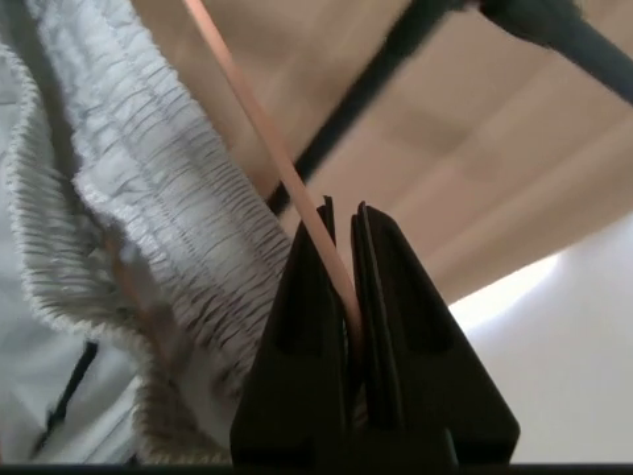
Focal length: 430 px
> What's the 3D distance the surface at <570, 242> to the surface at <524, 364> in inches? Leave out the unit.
12.4
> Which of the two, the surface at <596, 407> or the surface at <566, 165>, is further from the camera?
surface at <596, 407>
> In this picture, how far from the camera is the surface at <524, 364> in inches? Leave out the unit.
40.9
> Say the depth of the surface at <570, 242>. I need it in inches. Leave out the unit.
37.8
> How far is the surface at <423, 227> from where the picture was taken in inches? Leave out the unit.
36.5
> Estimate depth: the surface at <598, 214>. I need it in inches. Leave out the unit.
34.7
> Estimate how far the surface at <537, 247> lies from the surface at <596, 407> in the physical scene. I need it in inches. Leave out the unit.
14.4
